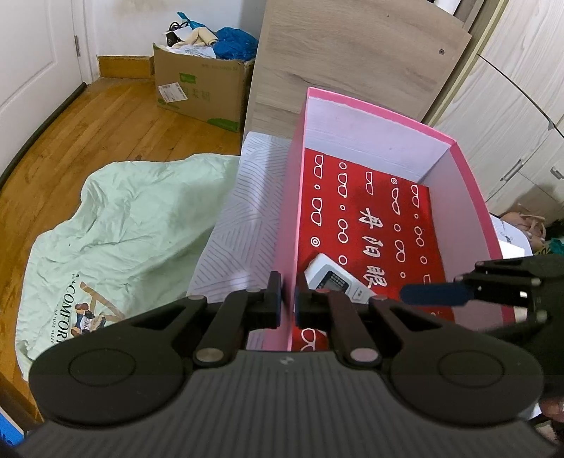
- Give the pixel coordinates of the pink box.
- (472, 196)
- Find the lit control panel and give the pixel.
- I can't answer that: there isn't a lit control panel in the photo.
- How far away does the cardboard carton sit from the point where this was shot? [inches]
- about 29.1 in
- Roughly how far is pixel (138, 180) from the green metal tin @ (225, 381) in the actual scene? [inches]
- This photo doesn't show any green metal tin.
